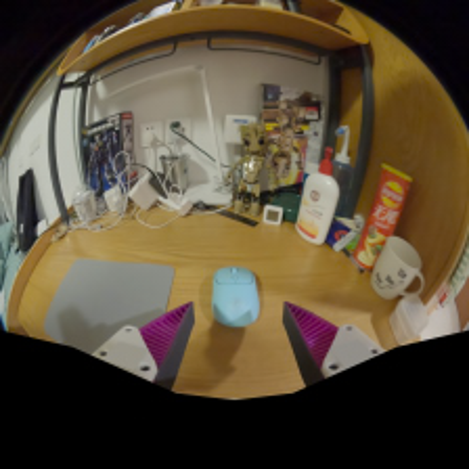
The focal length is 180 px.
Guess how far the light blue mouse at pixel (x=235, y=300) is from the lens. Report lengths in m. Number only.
0.227

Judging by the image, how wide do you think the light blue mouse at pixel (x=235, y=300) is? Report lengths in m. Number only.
0.060

